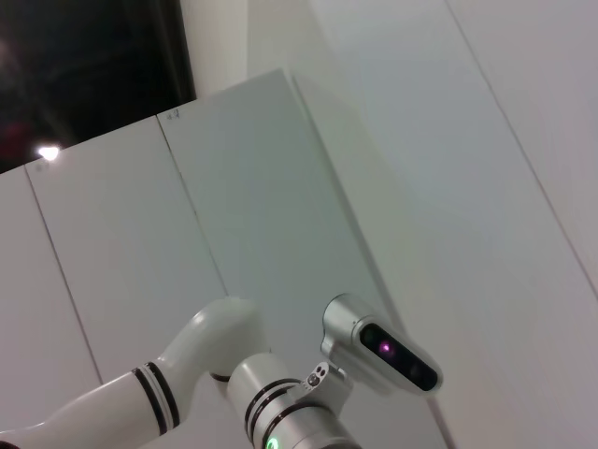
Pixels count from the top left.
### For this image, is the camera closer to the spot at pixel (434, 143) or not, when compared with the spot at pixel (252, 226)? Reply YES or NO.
YES

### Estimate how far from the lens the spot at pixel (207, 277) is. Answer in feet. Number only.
4.5

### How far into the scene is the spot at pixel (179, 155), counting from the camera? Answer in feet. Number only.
4.6

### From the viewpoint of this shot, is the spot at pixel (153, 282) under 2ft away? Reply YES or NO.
NO

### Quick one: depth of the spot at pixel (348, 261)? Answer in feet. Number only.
4.4

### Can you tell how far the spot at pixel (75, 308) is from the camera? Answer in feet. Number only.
4.4

